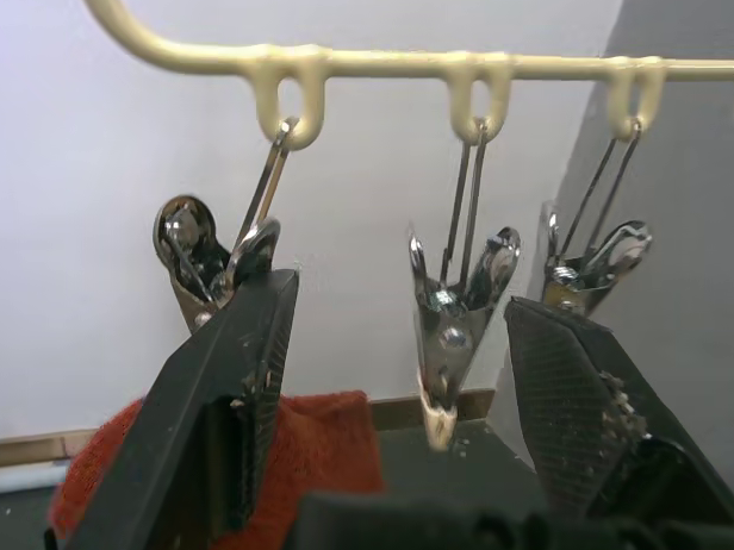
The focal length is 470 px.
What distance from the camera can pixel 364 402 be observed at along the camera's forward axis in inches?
5.00

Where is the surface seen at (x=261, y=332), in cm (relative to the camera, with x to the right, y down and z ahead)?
(-1.6, 0.9, 7.3)

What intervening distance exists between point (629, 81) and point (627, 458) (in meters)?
0.177

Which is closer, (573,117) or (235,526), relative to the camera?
(235,526)

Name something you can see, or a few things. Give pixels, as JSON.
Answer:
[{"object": "metal clip", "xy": [455, 325]}]

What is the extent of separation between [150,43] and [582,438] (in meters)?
0.149

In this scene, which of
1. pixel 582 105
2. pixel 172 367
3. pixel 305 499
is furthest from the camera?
pixel 582 105

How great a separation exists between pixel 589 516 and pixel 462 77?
15.3cm

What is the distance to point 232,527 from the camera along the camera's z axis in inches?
2.65

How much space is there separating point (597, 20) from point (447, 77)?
2.154 ft

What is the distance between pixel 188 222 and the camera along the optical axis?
0.126 m

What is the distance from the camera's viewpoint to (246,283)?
0.089m

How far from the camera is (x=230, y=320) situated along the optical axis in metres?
0.076

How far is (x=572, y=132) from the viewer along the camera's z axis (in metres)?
0.726

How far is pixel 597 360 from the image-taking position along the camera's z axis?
2.85 inches

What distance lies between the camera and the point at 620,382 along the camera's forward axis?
68 millimetres

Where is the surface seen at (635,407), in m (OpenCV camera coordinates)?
(0.037, 0.019, 0.065)

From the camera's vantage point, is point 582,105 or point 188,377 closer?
point 188,377
